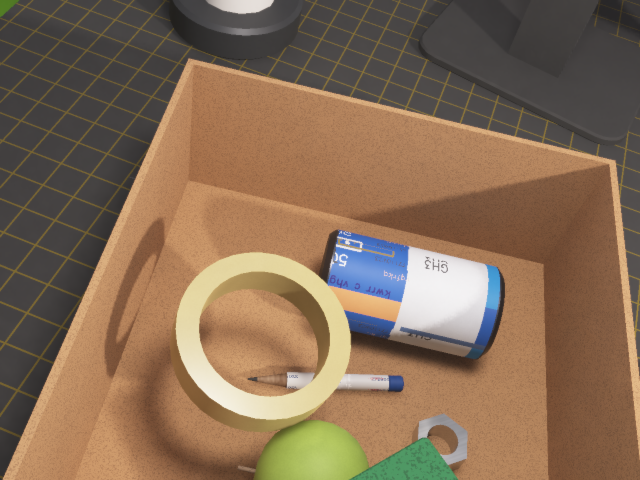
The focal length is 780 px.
| Euclidean the can @ (414, 294)–the pen @ (346, 384) | 7.5cm |
| point (452, 59) depth value | 75.4cm |
| point (598, 70) z-depth | 78.2cm |
| distance from camera to the can @ (414, 294) | 50.6cm |
